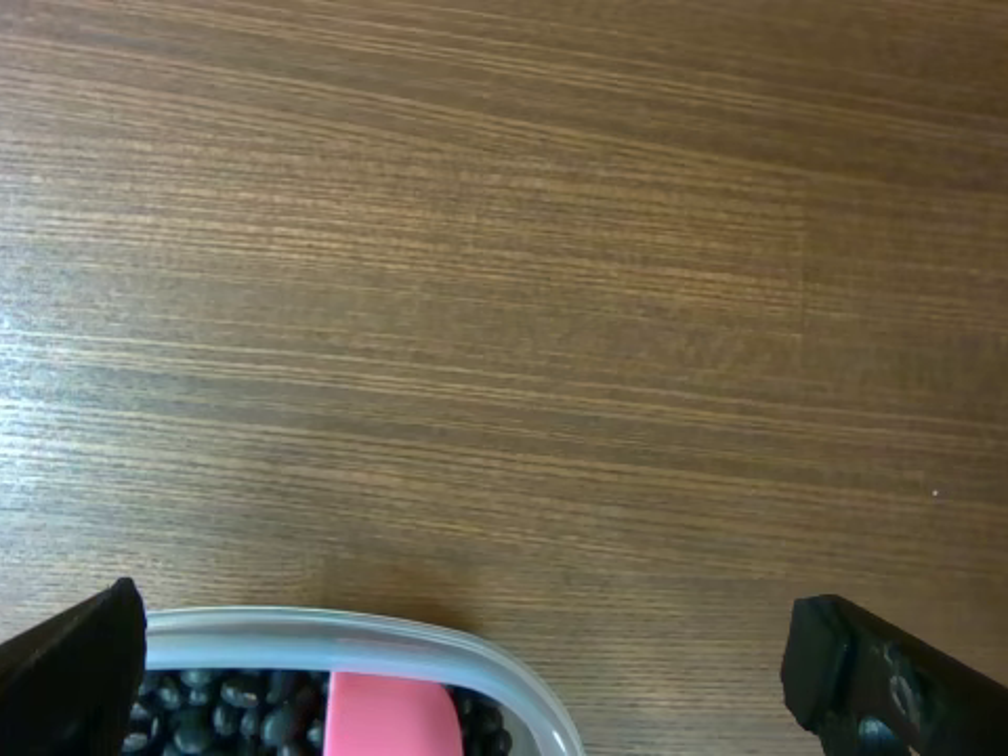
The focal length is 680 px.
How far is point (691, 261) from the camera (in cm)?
25.2
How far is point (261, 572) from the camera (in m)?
0.235
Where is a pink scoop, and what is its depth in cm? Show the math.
Position in the image: (391, 715)
Edge pixels: (326, 714), (456, 714)
Apparent size = 456 - 326 = 130 px
Real size ≈ 3.3 cm
Depth = focal length × real size / apparent size = 680 × 3.3 / 130 = 17.3 cm
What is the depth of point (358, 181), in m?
0.247
